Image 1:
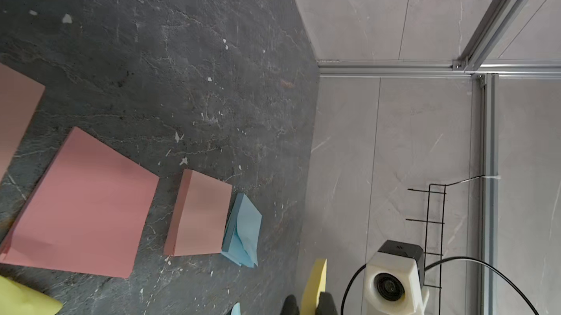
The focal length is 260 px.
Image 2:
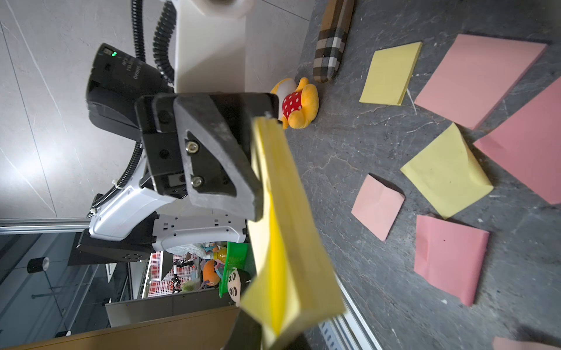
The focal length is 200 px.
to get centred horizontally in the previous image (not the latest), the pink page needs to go right.
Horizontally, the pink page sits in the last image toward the right.
